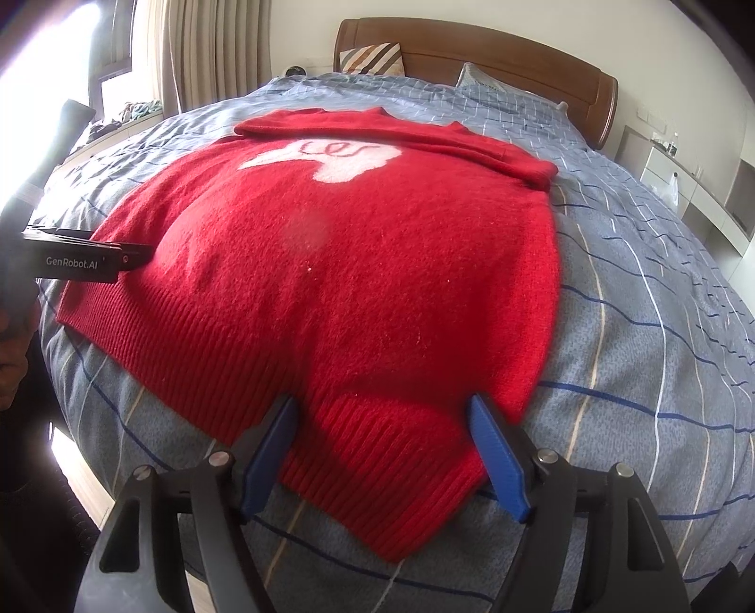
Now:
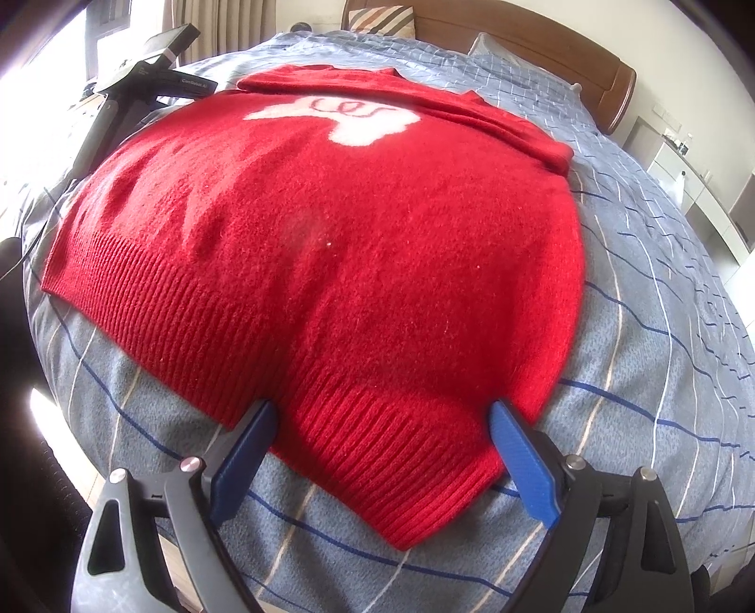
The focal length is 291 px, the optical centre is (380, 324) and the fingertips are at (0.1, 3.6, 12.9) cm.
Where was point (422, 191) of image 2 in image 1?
[395, 217]
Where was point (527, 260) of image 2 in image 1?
[499, 270]
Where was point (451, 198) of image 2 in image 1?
[423, 221]
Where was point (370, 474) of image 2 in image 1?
[355, 483]
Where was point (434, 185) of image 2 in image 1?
[407, 210]
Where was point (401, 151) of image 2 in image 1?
[378, 183]
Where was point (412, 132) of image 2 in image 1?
[392, 166]
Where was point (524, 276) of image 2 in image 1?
[496, 285]
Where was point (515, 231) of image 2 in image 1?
[486, 245]
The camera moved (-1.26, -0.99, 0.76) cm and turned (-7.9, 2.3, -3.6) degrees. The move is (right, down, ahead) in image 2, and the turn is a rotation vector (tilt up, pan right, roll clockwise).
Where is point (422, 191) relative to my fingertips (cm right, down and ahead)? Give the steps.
Match in image 1: (395, 217)
Lens distortion: too large to triangulate
Depth by eye ≈ 12.0 cm
Right of the camera ≈ 1.9 cm
Down from the camera ≈ -6.0 cm
Offset = (right, down, depth) − fingertips = (1.9, -6.0, 12.0) − (0.1, 3.6, 12.9) = (1.8, -9.6, -0.9) cm
Between the fingers? no
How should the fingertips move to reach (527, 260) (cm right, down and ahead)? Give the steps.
Match in image 1: (499, 270)
Lens distortion: too large to triangulate
Depth by eye ≈ 11.3 cm
Right of the camera ≈ 6.4 cm
Down from the camera ≈ -2.8 cm
Offset = (right, down, depth) − fingertips = (6.4, -2.8, 11.3) − (0.1, 3.6, 12.9) = (6.3, -6.4, -1.6) cm
Between the fingers? no
